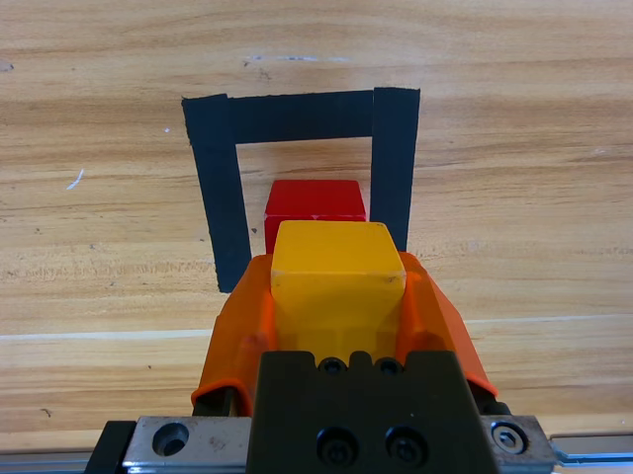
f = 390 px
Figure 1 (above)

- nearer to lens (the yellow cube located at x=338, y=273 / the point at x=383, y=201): the yellow cube located at x=338, y=273
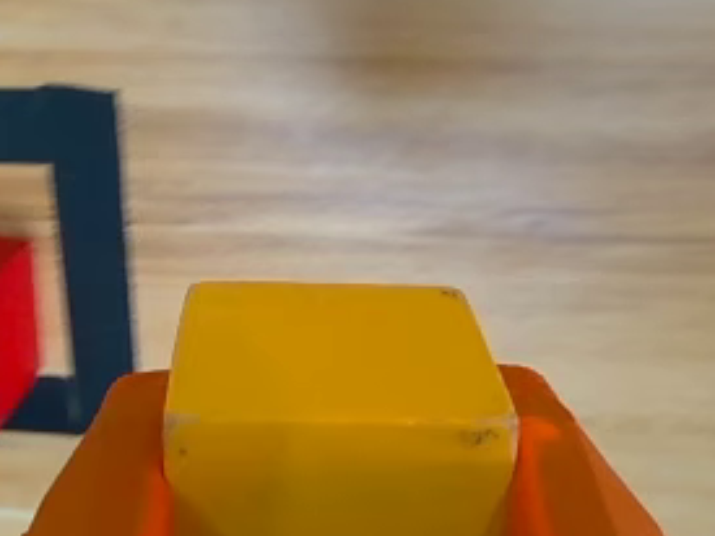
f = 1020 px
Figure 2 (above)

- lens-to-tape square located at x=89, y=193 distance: 26.4cm
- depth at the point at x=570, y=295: 26.5cm
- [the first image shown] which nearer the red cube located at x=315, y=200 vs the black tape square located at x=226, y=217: the red cube
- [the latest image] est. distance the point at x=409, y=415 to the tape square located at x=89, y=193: 17.3cm
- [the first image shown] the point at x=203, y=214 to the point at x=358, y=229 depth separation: 6.2cm
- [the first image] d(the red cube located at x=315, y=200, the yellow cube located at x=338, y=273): 5.9cm
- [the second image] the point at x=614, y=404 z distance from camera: 27.6cm
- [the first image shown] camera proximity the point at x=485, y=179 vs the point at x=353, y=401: the point at x=353, y=401
